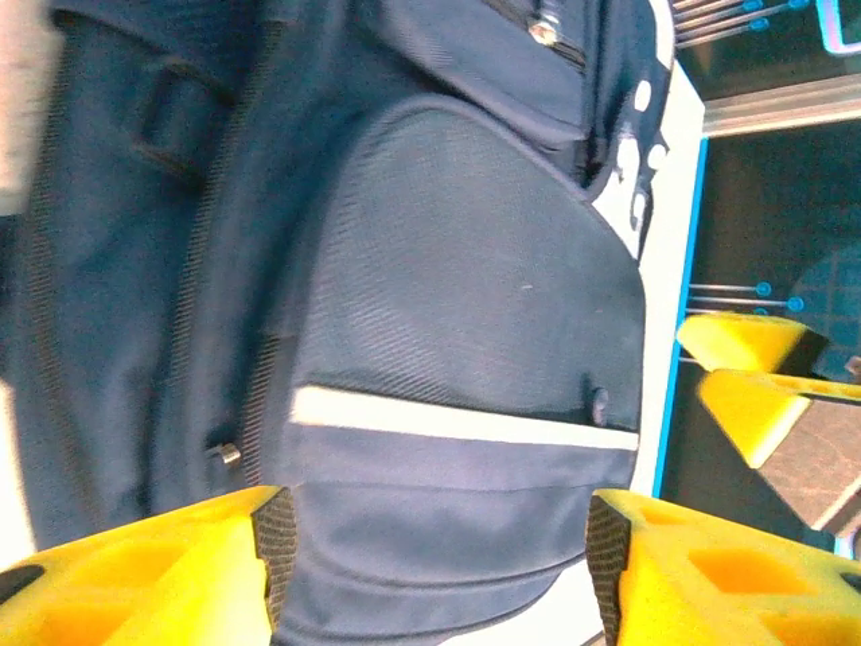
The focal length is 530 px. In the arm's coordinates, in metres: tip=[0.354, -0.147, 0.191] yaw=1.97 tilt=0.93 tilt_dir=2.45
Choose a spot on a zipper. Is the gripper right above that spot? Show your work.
Zipper: pixel (542, 23)
Going straight down, the gripper lands at: (225, 429)
Offset right in the image ~ 0.126 m
Offset up in the image ~ 0.143 m
Image right, in the arm's axes = (cos(yaw), sin(yaw)) = (cos(1.97), sin(1.97)) = (-0.389, 0.921)
Image up, in the arm's axes = (-sin(yaw), cos(yaw)) = (-0.921, -0.389)
Move = offset right * image right + offset up * image up = 0.126 * (-0.389, 0.921) + 0.143 * (-0.921, -0.389) = (-0.181, 0.060) m
Goal = tip + move = (0.354, -0.147) + (-0.181, 0.060) = (0.173, -0.087) m
Distance to move = sqrt((-0.181)**2 + 0.060**2) = 0.191 m
Lined up (within 0.02 m)? 0.191 >= 0.02, so no
